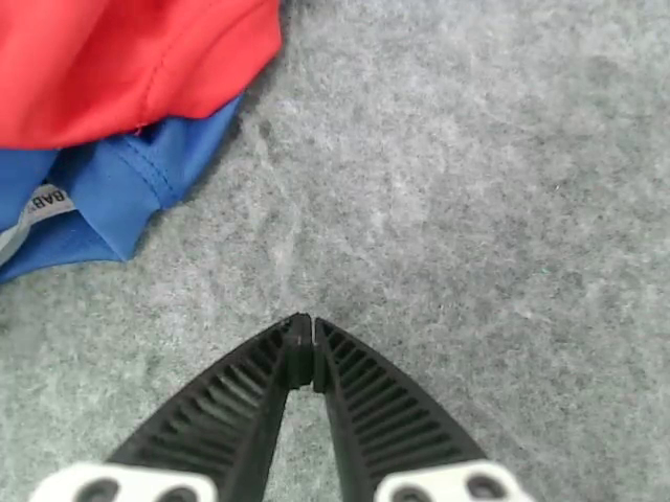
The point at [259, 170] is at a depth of 0.16 metres.
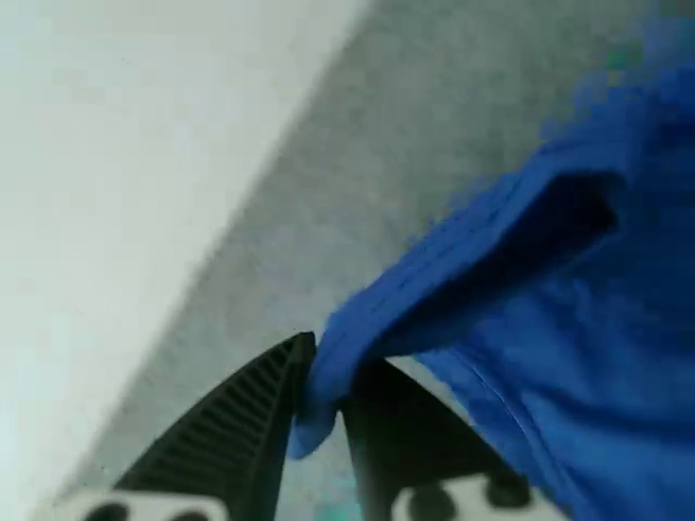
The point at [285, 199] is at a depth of 0.28 metres.
